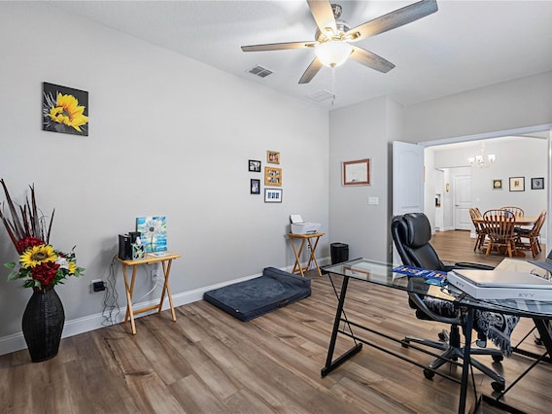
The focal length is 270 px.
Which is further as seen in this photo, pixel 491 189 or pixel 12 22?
pixel 491 189

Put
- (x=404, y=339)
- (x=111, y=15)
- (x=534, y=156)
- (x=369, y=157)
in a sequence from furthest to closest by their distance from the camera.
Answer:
1. (x=534, y=156)
2. (x=369, y=157)
3. (x=111, y=15)
4. (x=404, y=339)

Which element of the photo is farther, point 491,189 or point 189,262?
point 491,189

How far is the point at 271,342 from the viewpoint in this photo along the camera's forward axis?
231cm

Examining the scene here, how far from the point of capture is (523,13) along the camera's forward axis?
229 cm

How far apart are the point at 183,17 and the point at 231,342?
9.51ft

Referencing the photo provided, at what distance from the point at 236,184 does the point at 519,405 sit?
3250 mm

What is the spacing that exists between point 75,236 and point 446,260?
5.77 metres

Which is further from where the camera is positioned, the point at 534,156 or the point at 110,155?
the point at 534,156

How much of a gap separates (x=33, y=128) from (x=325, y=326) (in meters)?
3.03

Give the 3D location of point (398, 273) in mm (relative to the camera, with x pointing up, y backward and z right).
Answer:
(-440, -1773, 816)

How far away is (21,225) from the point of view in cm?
229

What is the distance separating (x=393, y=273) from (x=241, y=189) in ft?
7.94

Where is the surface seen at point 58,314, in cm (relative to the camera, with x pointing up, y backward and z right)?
(-82, -217, -164)

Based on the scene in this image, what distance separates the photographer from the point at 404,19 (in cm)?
185

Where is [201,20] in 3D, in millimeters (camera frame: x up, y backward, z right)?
(1713, -2562, -677)

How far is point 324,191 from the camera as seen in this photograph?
16.2ft

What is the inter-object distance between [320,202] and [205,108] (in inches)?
97.6

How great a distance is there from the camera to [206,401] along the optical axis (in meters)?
1.66

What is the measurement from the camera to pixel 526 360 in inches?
75.8

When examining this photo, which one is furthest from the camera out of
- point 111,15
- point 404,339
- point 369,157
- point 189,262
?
point 369,157

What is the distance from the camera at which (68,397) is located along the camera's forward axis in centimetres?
173

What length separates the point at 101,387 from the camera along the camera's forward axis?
1813 mm
